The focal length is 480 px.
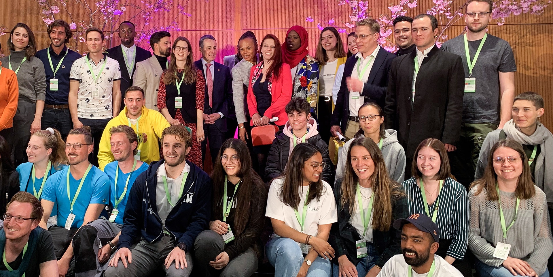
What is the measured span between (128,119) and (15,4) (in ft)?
14.2

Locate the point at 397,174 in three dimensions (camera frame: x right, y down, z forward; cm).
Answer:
(90, 27, 361)

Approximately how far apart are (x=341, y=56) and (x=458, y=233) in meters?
2.26

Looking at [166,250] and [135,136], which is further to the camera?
[135,136]

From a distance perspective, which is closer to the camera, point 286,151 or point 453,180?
point 453,180

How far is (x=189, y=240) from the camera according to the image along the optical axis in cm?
324

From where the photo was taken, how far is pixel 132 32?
5.35 meters

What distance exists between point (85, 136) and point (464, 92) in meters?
3.02

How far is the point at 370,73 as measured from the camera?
407 centimetres

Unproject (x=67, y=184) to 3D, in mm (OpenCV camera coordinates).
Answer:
(-1576, 344, 3627)

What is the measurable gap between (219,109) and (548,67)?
440 centimetres

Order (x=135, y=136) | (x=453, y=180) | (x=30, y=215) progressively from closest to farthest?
(x=30, y=215), (x=453, y=180), (x=135, y=136)

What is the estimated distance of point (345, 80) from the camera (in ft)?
14.0

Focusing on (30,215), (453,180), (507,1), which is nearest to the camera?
(30,215)

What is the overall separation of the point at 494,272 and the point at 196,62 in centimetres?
345

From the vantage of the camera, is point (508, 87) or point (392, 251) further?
point (508, 87)

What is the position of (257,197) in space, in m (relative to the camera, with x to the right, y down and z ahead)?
(-0.13, 0.42, 3.44)

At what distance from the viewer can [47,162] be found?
3.95 m

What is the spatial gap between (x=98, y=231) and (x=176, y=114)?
5.10 feet

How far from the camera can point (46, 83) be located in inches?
186

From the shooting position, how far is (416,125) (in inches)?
145

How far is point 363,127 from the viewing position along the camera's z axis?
12.0 feet

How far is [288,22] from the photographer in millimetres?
6875
